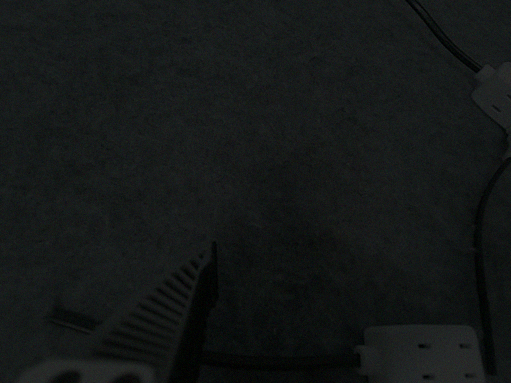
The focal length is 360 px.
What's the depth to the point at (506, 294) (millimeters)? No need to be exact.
198 millimetres
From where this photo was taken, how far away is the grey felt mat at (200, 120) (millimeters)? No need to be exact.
190 millimetres
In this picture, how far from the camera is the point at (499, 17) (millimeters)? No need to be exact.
304 millimetres
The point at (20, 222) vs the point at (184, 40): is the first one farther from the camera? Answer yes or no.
no
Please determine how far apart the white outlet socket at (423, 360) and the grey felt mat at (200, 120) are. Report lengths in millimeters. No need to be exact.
151 millimetres
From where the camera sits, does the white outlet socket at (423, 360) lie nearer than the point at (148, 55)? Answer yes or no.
yes
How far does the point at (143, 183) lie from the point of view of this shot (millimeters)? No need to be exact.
170 millimetres
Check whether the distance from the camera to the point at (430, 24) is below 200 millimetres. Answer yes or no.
no
